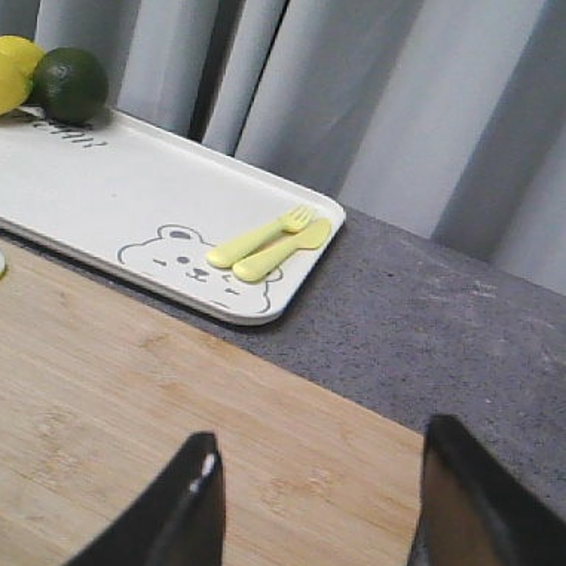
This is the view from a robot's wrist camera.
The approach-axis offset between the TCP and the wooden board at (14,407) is 7.9in.
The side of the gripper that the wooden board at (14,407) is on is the left.
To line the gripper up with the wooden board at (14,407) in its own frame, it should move 5.7in left and 4.2in down.
